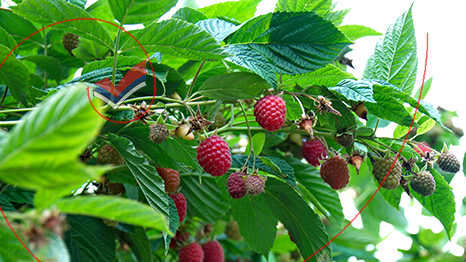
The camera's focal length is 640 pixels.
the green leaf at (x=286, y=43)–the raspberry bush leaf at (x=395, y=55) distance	8.3 cm
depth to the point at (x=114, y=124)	38.7 cm
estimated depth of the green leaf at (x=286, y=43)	36.6 cm
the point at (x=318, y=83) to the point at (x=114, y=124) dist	12.5 cm
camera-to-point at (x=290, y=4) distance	38.9 cm
